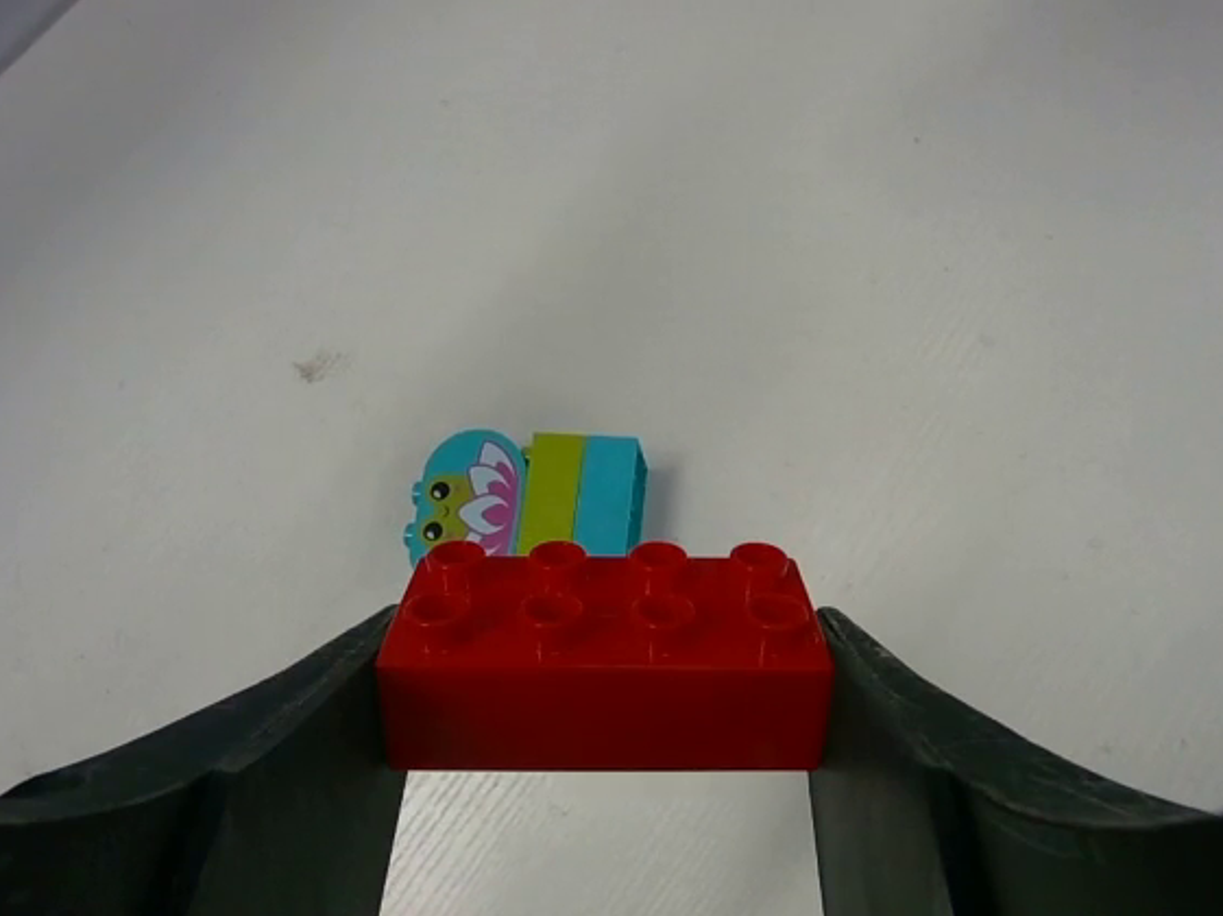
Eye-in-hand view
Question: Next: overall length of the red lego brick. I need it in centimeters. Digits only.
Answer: 6.3

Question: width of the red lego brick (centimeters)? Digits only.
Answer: 3.2

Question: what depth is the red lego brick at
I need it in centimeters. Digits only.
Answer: 11.7

